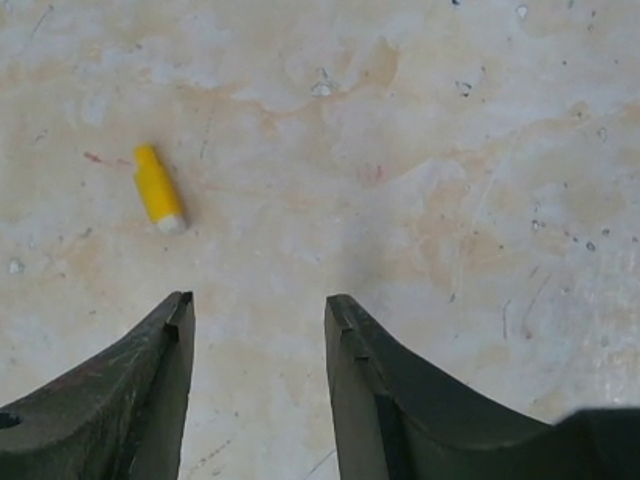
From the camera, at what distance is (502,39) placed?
0.791ft

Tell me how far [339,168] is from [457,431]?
0.190 metres

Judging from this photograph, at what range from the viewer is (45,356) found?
11.20 inches

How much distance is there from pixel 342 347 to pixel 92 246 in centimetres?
19.6

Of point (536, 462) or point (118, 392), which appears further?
point (118, 392)

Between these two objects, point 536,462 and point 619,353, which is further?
point 619,353

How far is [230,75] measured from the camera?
0.867ft

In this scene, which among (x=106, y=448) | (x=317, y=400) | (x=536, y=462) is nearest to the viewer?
(x=536, y=462)

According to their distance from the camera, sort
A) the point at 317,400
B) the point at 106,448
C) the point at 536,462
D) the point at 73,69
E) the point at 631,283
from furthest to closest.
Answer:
the point at 73,69
the point at 317,400
the point at 631,283
the point at 106,448
the point at 536,462

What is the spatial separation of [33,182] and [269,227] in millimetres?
122

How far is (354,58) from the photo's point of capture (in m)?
0.253

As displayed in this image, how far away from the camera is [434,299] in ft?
0.812

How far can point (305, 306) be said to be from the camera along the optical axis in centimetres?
25.8

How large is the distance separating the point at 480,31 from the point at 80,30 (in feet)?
0.598

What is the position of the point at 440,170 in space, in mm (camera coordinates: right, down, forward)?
(48, -28, 247)

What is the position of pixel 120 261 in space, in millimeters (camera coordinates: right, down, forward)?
(-92, 10, 276)

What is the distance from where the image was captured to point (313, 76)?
0.257 m

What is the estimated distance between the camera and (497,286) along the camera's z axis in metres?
0.242

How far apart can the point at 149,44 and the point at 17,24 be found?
0.244ft

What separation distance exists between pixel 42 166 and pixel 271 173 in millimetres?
115

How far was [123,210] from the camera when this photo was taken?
0.276 meters

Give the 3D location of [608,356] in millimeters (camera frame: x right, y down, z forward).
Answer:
(107, 43, 235)

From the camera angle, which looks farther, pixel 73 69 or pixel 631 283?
pixel 73 69
